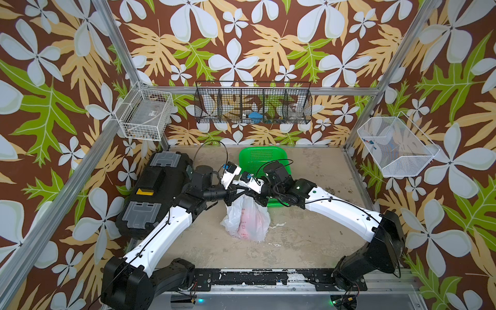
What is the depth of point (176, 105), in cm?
103.6
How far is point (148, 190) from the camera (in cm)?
80.9
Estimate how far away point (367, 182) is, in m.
1.072
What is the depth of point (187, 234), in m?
0.881
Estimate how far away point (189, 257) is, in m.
0.820
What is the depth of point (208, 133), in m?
1.197
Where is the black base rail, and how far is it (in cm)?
(202, 279), 75.7 cm
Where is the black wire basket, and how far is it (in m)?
(235, 102), 0.999 m
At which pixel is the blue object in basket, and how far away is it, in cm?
(255, 116), 96.6 cm
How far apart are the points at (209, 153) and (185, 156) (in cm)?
24.6
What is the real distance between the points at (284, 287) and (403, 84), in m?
0.995
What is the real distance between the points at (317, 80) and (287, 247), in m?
0.800
